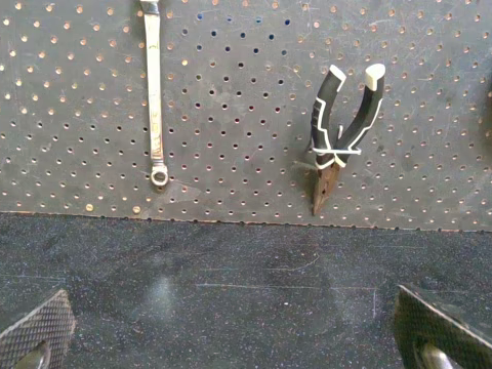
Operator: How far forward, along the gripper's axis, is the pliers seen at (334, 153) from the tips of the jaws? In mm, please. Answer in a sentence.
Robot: Counting only the direction the gripper points, the pliers seen at (334, 153) is ahead of the jaw tips by 229 millimeters.
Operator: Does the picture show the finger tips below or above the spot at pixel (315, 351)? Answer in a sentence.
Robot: In the picture, the finger tips are above the spot at pixel (315, 351).
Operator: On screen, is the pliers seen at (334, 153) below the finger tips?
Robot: No.
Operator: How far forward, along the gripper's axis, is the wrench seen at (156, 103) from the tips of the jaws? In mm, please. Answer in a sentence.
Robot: Counting only the direction the gripper points, the wrench seen at (156, 103) is ahead of the jaw tips by 248 millimeters.
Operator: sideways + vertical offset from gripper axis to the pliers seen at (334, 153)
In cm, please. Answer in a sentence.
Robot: To line the gripper up with the pliers seen at (334, 153) in its own frame, it should move 9.0 centimeters right and 3.8 centimeters down.
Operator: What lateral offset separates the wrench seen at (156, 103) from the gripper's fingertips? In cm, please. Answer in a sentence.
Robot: The left/right gap between the gripper fingers and the wrench seen at (156, 103) measures 8.2 centimeters left.
